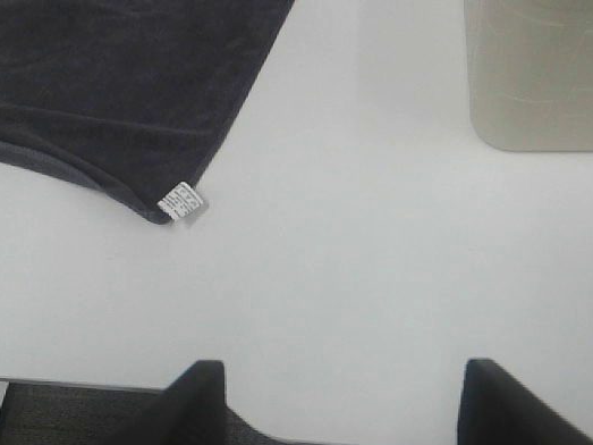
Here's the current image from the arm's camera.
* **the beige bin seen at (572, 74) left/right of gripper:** right
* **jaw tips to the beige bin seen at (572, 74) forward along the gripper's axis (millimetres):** 240
